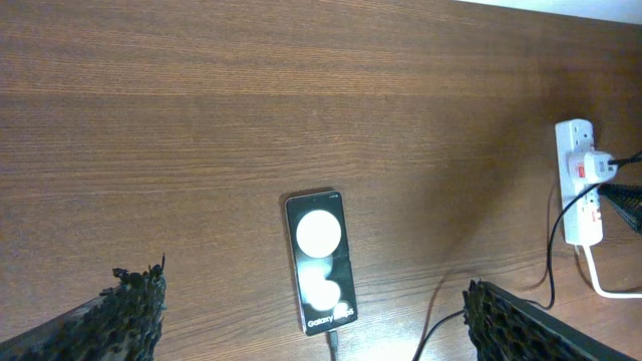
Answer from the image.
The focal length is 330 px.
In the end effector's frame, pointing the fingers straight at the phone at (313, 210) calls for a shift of 1 cm to the left and 13 cm down.
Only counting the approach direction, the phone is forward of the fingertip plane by 27 cm.
